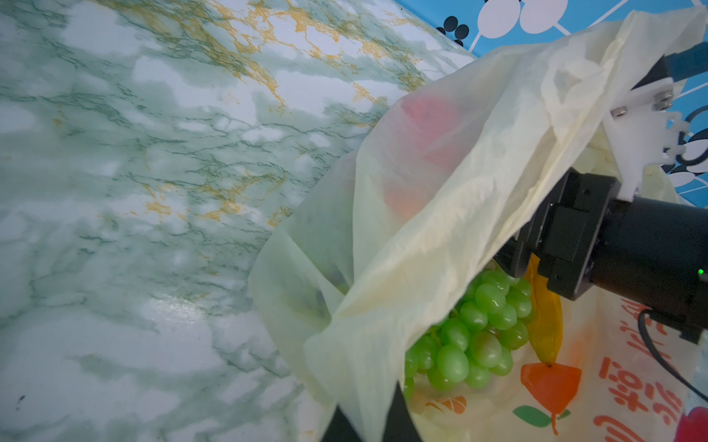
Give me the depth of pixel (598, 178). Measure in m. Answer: 0.13
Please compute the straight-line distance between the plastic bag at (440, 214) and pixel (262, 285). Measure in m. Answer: 0.13
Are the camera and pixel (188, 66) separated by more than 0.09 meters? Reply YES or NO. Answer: YES
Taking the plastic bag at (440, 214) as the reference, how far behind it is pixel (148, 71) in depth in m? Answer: 0.10
